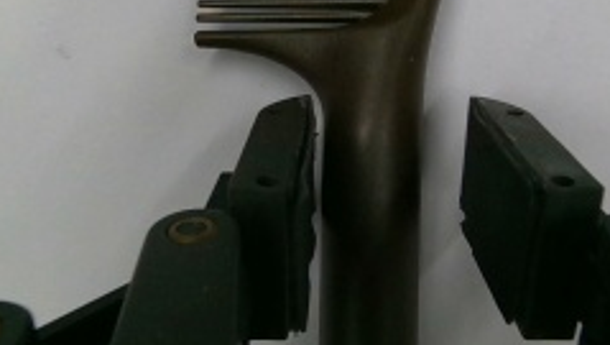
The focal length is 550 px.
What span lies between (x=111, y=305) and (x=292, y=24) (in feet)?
0.17

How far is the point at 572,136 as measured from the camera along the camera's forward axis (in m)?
0.10

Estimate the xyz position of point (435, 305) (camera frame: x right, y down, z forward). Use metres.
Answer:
(0.026, 0.026, 0.109)

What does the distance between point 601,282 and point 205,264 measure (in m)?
0.05

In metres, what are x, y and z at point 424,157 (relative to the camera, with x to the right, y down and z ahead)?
(0.023, -0.003, 0.104)

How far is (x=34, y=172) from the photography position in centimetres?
11.8

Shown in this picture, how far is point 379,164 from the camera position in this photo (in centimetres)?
8.9

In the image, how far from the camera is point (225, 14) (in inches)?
3.92

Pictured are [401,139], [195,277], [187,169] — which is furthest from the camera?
[187,169]

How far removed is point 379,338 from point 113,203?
6.1 cm

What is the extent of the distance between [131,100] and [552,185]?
0.268 feet

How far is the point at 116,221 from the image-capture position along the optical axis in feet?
0.38

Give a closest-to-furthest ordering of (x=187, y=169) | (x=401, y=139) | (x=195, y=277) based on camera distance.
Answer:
(x=195, y=277)
(x=401, y=139)
(x=187, y=169)

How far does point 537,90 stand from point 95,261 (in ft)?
0.31

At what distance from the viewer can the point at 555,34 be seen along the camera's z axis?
0.332 feet

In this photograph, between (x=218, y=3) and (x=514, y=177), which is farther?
(x=218, y=3)

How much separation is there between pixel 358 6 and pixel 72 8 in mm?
61

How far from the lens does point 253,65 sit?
10.9 cm

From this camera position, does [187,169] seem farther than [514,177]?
Yes

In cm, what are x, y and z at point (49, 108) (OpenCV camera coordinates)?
(-5.2, -1.3, 11.6)

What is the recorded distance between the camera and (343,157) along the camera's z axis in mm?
91

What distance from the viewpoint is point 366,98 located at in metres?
0.09

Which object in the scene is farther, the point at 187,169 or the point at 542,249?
the point at 187,169
